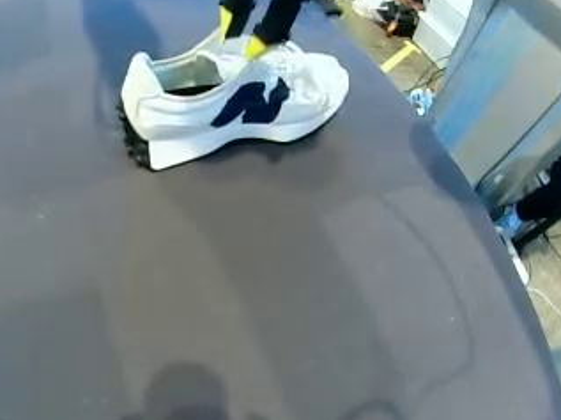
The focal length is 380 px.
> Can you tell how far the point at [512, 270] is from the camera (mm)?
443 millimetres.
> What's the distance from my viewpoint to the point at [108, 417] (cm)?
25.4 centimetres.
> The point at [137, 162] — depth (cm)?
39.7 centimetres.
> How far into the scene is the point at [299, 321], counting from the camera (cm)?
33.9 centimetres.
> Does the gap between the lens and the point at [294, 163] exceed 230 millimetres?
Yes.
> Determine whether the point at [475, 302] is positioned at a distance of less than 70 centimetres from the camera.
Yes.
